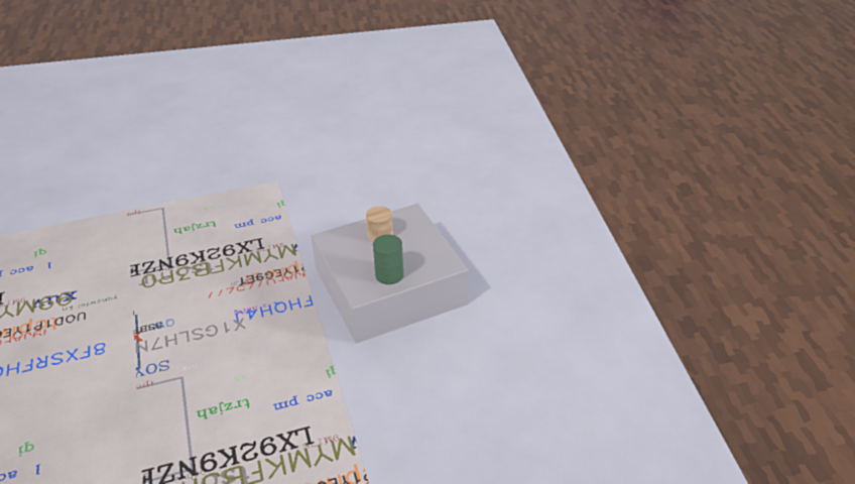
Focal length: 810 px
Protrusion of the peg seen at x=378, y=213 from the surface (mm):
18
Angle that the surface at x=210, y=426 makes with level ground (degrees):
0
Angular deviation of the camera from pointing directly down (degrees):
49
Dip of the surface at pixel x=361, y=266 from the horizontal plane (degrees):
0
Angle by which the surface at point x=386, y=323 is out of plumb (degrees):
0
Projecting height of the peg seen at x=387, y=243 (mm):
26
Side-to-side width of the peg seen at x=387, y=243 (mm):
18
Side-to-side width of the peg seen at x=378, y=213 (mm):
17
